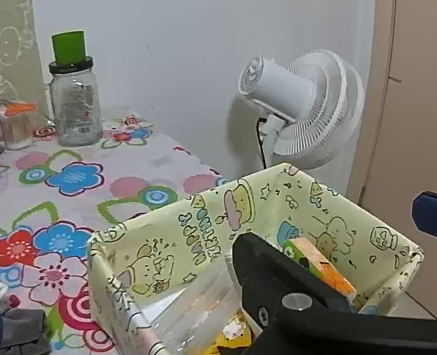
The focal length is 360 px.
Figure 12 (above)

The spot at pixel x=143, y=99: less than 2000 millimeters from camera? yes
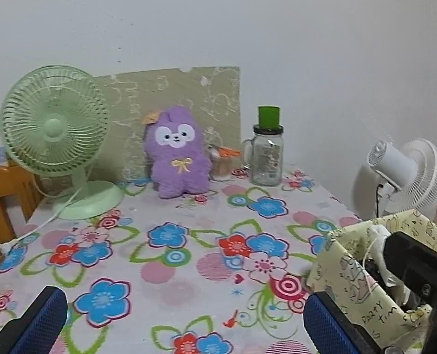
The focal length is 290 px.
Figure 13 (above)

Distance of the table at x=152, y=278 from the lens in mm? Depth: 387 millimeters.
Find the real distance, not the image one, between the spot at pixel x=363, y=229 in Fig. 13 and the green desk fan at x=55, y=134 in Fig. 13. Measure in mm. Around 500 millimeters.
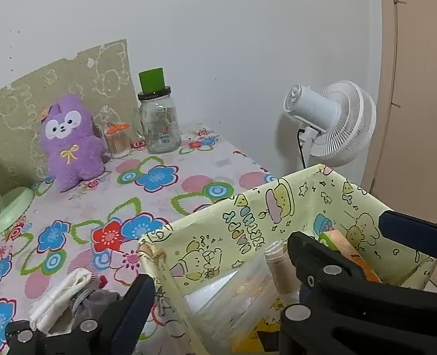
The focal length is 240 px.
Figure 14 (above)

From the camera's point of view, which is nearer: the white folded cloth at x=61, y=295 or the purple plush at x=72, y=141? The white folded cloth is nearer the lens.
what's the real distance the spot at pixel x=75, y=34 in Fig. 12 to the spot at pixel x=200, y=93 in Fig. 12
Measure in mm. 389 millimeters or so.
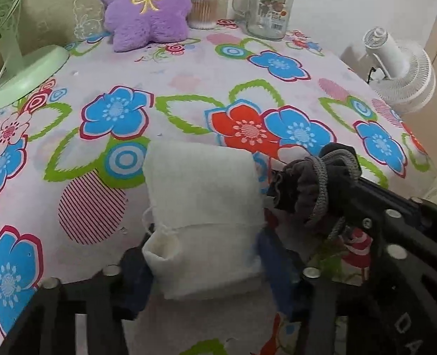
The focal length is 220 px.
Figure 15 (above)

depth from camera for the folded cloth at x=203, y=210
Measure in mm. It's roughly 105 millimeters from the lens.
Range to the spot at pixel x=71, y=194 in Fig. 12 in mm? 438 millimeters, roughly.
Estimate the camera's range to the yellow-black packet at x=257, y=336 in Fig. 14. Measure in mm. Depth: 151 millimeters.
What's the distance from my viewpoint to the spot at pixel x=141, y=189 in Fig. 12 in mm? Approximately 459 millimeters.
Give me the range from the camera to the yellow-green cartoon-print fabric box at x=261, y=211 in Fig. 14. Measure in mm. Estimated at 209 millimeters.
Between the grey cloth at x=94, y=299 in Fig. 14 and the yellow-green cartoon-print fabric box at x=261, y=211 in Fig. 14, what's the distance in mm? I get 180 millimeters.
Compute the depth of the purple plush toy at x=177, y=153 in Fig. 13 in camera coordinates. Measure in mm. Roughly 624 millimeters from the viewpoint.
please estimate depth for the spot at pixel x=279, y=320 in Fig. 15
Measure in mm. The camera is 100 millimeters from the spot at pixel x=279, y=320 in Fig. 15.
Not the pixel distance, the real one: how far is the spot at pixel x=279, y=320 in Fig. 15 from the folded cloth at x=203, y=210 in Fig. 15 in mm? Straight line: 77 millimeters.
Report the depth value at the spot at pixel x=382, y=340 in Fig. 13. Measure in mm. The spot at pixel x=382, y=340 in Fig. 13 sits about 210 millimeters away.
